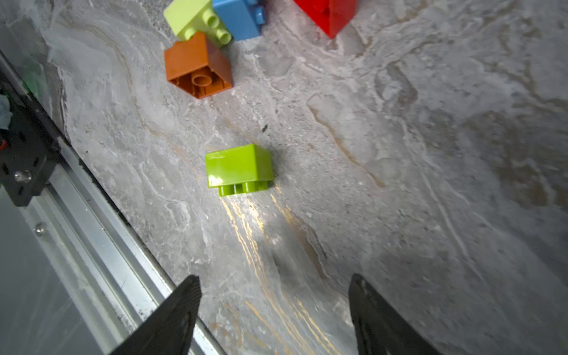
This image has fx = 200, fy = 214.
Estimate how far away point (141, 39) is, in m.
0.17
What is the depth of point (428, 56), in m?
0.11
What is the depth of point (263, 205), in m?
0.14
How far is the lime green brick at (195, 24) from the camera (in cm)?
12.4
